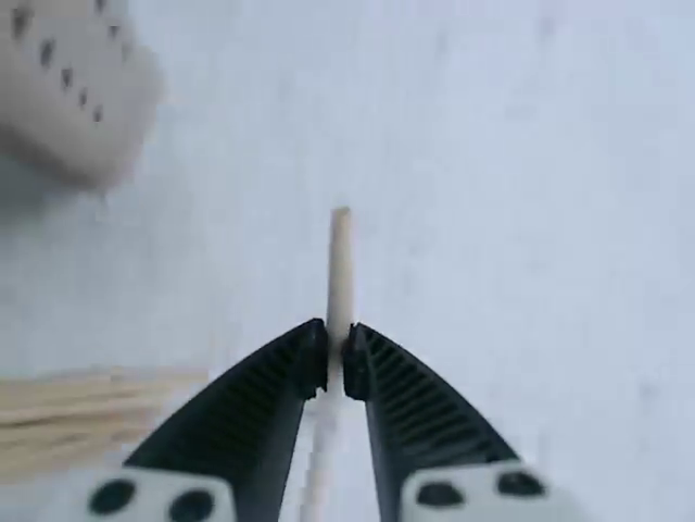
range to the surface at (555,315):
28 cm
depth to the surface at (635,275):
29 cm
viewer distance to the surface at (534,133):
27 cm
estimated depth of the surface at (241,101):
24 cm
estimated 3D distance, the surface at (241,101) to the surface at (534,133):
16 cm
